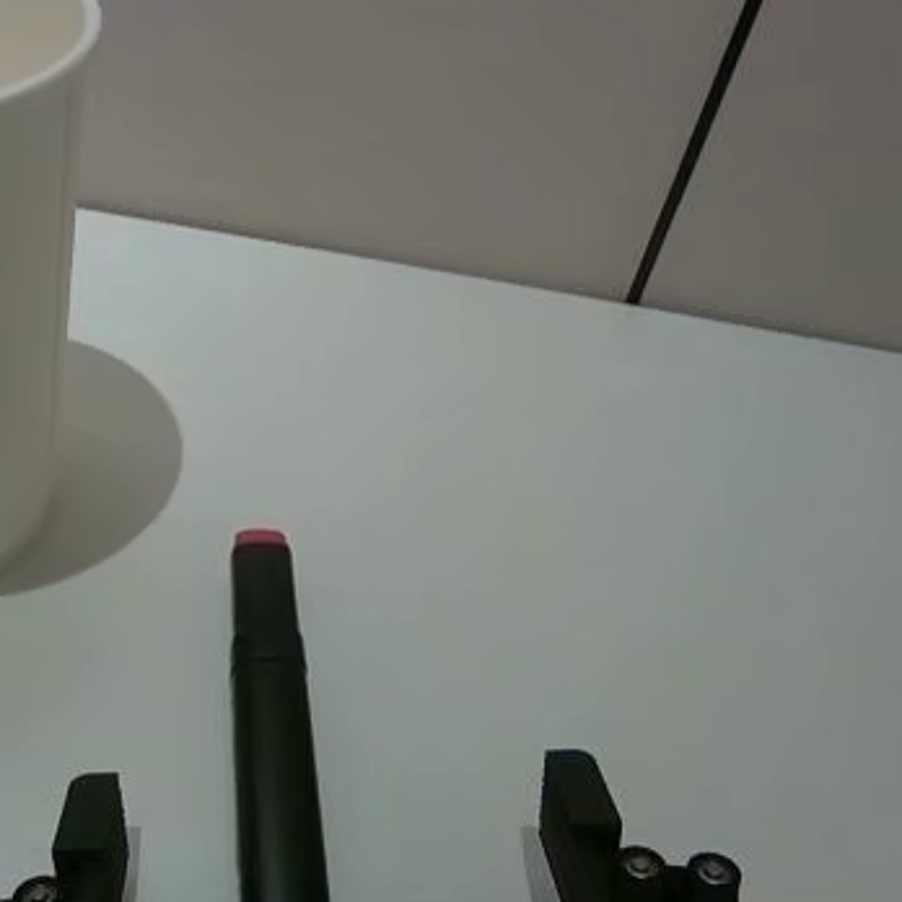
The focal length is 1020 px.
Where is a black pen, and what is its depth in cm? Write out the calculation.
Location: (278, 807)
Endpoints: (237, 772), (314, 766)
Size in the image = √((314 − 237)² + (772 − 766)²) = 77 px
Physical size ≈ 1.4 cm
Depth = focal length × physical size ÷ size in the image = 1020 × 1.4 ÷ 77 = 18.5 cm
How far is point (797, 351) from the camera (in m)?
0.322
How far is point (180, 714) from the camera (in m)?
0.216
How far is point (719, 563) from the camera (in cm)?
25.8
